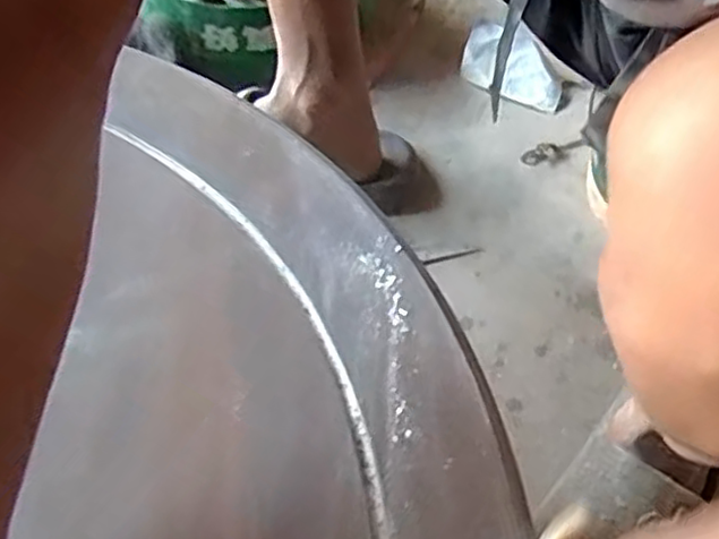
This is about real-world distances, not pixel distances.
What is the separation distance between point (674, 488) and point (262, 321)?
0.30m

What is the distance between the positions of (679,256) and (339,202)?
0.28 metres

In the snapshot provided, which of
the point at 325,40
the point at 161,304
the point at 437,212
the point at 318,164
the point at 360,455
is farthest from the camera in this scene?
the point at 437,212

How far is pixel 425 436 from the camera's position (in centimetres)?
36.6

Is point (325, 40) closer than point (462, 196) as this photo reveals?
Yes

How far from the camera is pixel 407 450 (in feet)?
1.19

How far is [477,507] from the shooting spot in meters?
0.35

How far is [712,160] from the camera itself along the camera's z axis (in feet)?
0.58

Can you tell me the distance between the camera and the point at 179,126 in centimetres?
47.3

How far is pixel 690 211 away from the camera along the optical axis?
7.03 inches

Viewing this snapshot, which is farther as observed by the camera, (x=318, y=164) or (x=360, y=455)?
(x=318, y=164)

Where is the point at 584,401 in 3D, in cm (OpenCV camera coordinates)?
(18.5, 10.8, 62.6)

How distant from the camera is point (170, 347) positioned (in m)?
0.40

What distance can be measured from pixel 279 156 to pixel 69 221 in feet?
0.64

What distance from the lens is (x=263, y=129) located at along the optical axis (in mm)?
479

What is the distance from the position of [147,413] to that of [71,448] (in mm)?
35

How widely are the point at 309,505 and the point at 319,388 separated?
0.06 m

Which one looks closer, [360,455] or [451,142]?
[360,455]

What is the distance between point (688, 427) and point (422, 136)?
58.7cm

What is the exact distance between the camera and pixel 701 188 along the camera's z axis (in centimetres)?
17.7

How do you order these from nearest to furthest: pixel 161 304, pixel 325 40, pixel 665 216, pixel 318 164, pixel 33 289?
pixel 665 216 < pixel 33 289 < pixel 161 304 < pixel 318 164 < pixel 325 40

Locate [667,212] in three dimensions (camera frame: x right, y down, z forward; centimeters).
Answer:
(7.5, -1.4, 18.3)

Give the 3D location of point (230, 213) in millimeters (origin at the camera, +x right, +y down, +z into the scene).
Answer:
(-70, -31, 442)
